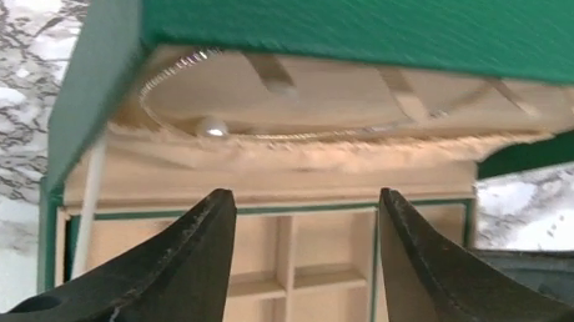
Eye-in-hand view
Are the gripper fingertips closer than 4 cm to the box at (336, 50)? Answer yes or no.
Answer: no
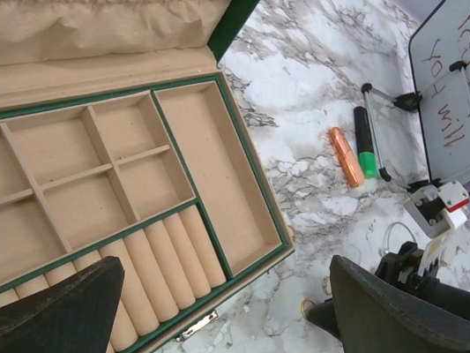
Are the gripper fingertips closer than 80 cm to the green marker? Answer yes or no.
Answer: yes
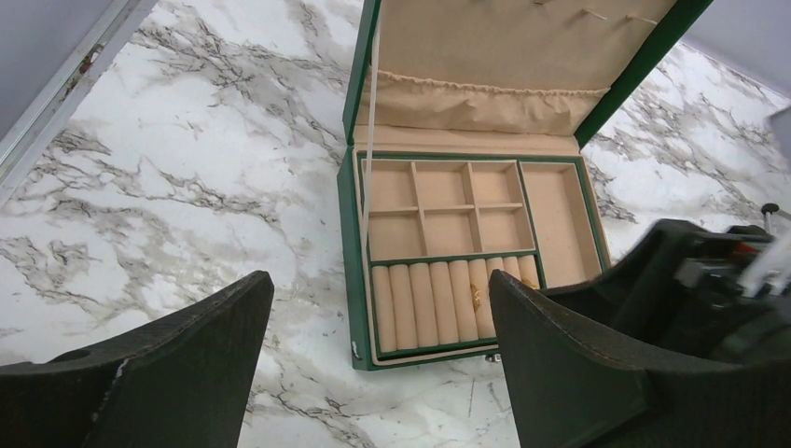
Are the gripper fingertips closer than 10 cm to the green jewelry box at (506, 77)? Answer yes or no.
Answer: no
